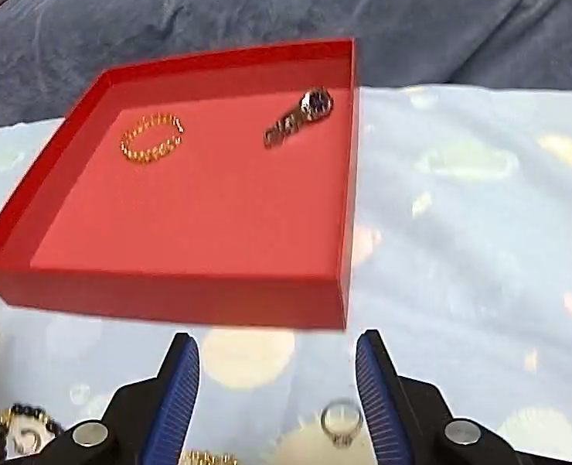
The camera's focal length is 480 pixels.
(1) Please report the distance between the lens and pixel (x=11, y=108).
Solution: 100.3 centimeters
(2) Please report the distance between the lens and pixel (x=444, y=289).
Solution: 25.4 centimeters
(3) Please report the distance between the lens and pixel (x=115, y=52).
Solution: 88.0 centimeters
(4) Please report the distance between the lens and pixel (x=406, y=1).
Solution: 71.7 centimeters
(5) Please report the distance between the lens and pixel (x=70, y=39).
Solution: 87.7 centimeters
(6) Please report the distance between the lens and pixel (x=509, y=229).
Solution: 26.8 centimeters
